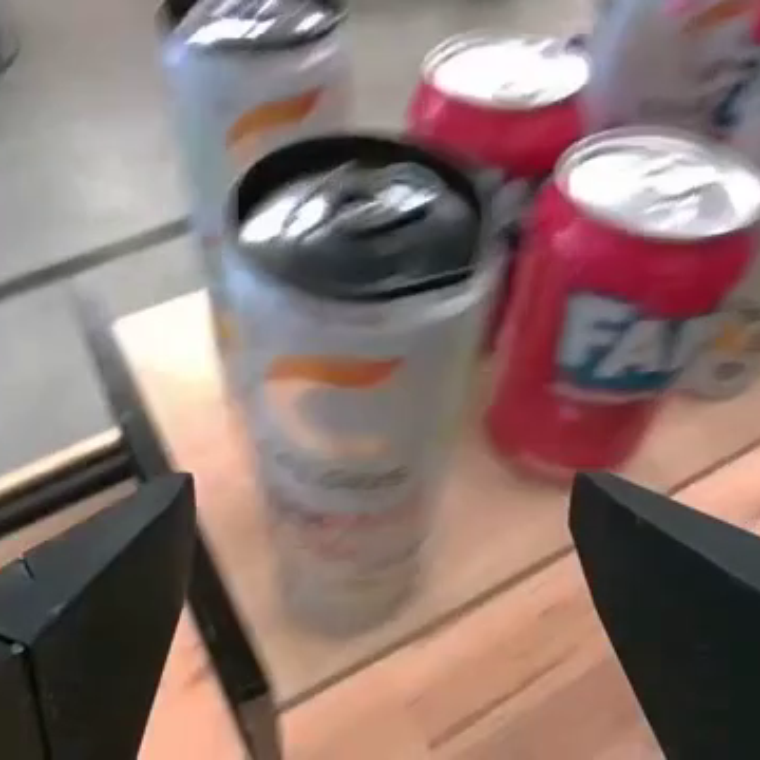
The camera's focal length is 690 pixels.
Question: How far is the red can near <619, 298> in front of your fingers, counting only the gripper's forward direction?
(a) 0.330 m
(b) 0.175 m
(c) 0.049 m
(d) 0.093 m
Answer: (d) 0.093 m

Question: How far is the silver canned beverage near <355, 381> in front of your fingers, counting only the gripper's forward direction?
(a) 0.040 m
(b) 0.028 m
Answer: (a) 0.040 m

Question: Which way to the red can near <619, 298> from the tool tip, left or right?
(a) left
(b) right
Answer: (b) right

